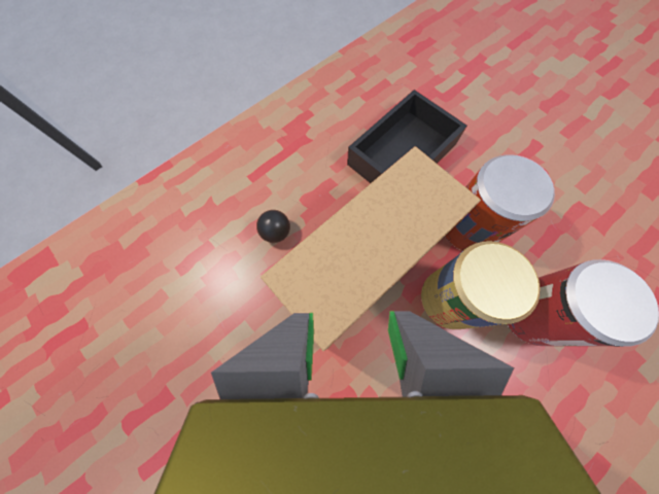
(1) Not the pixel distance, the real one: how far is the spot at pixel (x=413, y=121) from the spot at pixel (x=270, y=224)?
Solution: 27.0 cm.
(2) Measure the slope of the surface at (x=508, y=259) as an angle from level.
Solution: 0 deg.
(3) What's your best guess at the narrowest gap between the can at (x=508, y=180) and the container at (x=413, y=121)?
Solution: 5.5 cm.
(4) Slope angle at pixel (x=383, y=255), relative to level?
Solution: 0 deg.
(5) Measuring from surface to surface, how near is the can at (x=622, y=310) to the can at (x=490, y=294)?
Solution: 2.2 cm.
